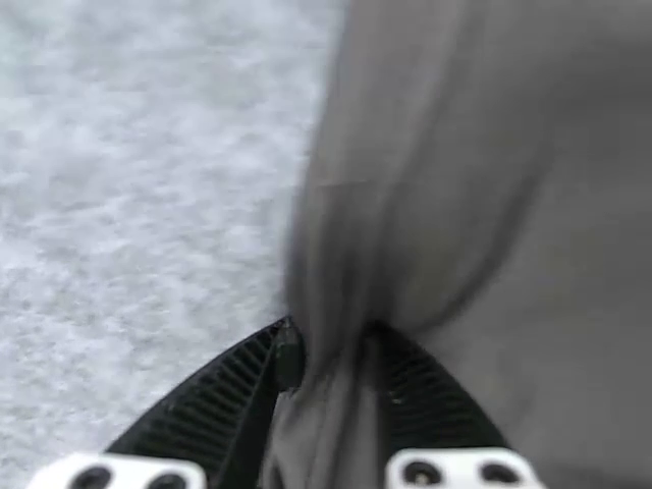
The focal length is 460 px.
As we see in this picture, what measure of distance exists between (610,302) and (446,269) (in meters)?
0.041

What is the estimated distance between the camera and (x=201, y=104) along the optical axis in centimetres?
7.9

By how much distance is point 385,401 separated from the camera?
0.296ft

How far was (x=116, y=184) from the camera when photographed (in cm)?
8.7

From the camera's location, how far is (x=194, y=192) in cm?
8.7

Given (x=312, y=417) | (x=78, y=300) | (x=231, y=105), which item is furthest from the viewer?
(x=312, y=417)

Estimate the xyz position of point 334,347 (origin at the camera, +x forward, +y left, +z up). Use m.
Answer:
(0.119, -0.005, -0.028)

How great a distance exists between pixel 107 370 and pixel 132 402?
0.042ft

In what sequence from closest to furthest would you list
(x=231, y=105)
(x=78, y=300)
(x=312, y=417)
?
(x=231, y=105) → (x=78, y=300) → (x=312, y=417)

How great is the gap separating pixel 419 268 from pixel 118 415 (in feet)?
0.288

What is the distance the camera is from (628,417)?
120 millimetres

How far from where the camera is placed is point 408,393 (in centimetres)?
9.3

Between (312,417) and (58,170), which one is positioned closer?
(58,170)

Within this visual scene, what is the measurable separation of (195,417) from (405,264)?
59 millimetres

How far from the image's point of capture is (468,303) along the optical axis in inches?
4.66

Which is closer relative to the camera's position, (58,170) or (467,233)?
(58,170)

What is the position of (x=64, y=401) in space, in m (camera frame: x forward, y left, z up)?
(0.121, 0.065, -0.042)

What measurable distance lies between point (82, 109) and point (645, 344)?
5.34 inches

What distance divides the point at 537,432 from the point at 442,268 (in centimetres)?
5.3

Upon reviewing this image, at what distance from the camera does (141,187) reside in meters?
0.087

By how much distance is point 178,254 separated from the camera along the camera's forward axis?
95 millimetres

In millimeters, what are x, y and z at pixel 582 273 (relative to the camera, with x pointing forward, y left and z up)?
(113, -65, -8)
